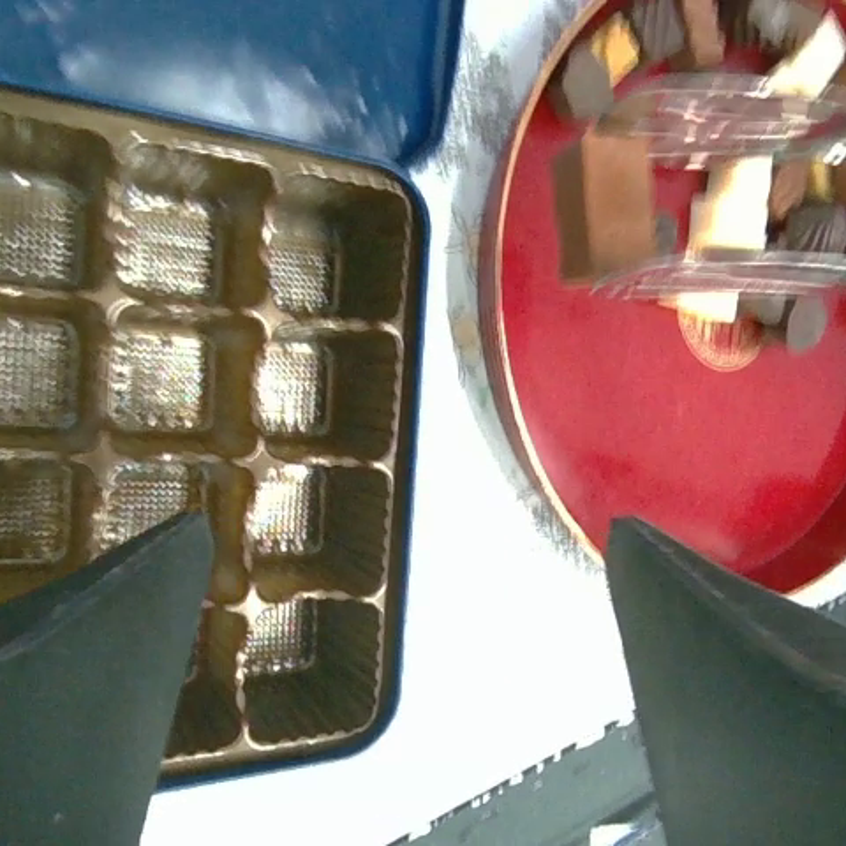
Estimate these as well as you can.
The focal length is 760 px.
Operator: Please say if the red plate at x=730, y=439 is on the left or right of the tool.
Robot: right
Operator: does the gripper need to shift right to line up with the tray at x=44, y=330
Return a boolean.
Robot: false
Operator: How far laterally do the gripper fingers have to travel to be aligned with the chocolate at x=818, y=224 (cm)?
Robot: right: 18.9
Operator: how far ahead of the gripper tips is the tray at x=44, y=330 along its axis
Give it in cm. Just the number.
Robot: 9.0
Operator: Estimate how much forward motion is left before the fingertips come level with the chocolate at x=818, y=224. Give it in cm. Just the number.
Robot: 22.0
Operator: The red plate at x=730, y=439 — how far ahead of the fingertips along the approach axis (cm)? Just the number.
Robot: 15.8
